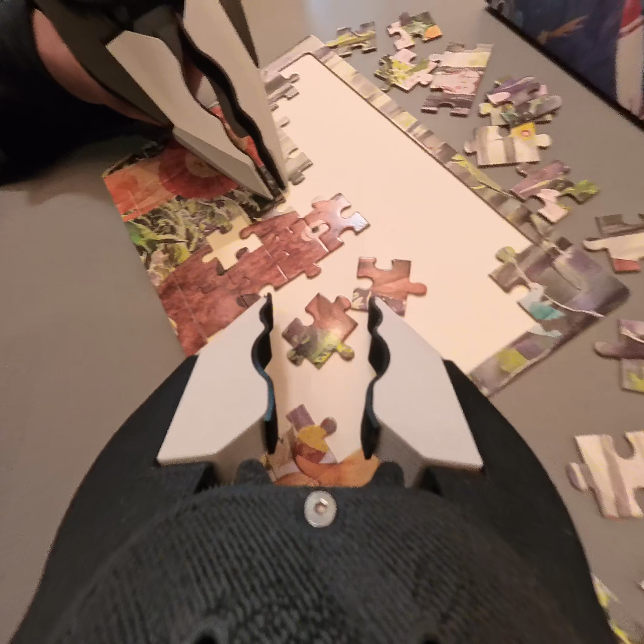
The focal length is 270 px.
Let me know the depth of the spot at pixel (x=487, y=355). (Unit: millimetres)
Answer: 139 mm, roughly.
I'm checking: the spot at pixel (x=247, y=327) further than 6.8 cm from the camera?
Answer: Yes
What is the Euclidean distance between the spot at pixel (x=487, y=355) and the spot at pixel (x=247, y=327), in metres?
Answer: My estimate is 0.120 m.
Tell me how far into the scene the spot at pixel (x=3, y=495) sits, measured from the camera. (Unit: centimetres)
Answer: 16.3 cm.
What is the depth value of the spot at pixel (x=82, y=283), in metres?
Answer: I'd say 0.200 m.
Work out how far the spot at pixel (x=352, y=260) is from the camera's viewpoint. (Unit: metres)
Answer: 0.168 m or so.
